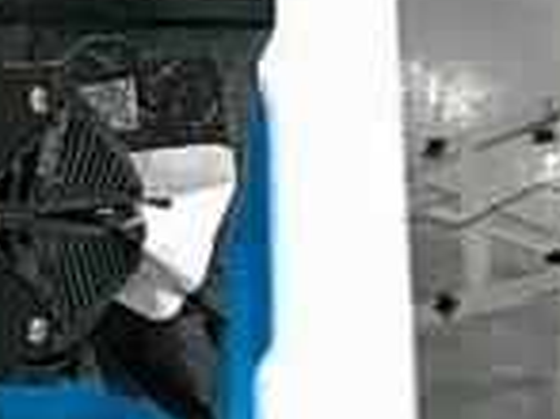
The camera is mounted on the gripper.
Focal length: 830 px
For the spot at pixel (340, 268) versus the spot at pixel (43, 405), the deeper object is the spot at pixel (340, 268).
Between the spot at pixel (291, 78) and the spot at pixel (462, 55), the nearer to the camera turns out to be the spot at pixel (291, 78).
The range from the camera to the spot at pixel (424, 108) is 6.6 feet.
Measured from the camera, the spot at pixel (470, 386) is 6.0 feet away.
